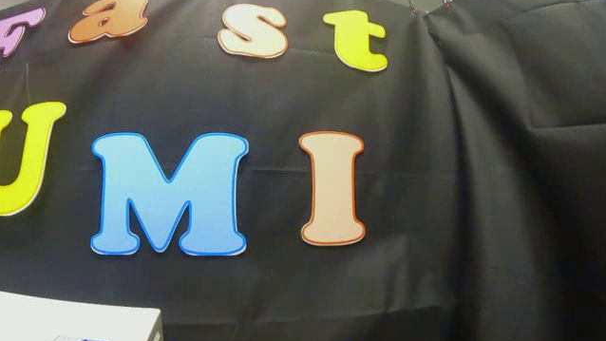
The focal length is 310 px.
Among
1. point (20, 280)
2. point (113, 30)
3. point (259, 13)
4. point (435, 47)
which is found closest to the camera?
point (20, 280)

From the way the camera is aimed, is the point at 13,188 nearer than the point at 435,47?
Yes

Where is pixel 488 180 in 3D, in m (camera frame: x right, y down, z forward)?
(0.467, 0.003, 0.661)

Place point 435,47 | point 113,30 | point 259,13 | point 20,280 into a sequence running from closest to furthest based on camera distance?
point 20,280, point 113,30, point 259,13, point 435,47

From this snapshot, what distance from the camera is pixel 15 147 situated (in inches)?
18.44

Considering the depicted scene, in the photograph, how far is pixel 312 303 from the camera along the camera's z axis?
60.9 centimetres

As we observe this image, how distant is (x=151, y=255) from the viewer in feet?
1.752

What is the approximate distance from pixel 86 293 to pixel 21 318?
203 millimetres

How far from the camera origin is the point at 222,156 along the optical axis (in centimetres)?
62.2

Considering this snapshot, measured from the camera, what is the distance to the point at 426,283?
0.678 meters

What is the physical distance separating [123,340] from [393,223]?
63.2 cm

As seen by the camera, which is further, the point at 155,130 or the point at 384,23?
the point at 384,23

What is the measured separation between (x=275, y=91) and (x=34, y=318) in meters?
0.719

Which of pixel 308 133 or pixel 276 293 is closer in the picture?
pixel 276 293

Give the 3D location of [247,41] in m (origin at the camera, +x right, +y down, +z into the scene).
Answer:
(-0.126, -0.386, 0.712)

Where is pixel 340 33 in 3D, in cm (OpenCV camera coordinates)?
(12.1, -45.8, 80.1)

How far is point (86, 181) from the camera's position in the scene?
521 millimetres

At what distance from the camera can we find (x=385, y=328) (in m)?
0.639

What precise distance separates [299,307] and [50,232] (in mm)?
589

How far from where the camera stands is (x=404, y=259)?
2.247 ft

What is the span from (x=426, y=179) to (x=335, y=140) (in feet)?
0.876

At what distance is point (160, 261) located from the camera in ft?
1.765

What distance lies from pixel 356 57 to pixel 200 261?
71.4 cm
